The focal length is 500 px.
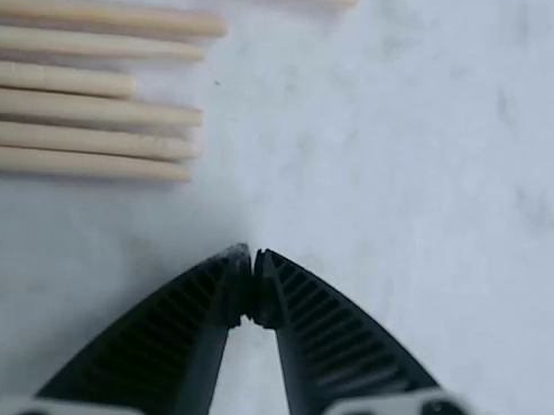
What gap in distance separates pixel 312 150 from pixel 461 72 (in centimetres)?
5.8

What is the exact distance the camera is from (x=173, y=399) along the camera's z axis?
8.4 cm

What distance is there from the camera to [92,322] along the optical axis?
13.3 centimetres

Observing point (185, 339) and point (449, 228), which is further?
point (449, 228)

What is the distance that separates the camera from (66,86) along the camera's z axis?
0.126 meters

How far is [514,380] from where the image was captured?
17.1 cm

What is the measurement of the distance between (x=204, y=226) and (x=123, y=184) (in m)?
0.024

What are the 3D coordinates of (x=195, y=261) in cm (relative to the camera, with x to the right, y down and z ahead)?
(-2.2, 1.5, 14.1)

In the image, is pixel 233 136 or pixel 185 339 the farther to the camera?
pixel 233 136

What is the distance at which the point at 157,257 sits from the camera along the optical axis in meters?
0.138

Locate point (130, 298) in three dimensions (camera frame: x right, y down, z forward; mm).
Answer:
(-39, 24, 136)

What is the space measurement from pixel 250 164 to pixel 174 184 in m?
0.022

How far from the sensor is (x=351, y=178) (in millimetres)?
153

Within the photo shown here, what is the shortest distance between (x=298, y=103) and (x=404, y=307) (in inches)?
2.81

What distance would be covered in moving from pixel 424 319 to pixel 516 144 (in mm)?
67

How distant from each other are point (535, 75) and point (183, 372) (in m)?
0.152

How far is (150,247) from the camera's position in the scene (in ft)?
0.450

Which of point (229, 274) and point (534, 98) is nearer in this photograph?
point (229, 274)

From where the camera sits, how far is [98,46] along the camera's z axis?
5.03 inches

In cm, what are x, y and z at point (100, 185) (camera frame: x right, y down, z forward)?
(-4.6, -0.6, 13.3)

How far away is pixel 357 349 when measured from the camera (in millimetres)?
97
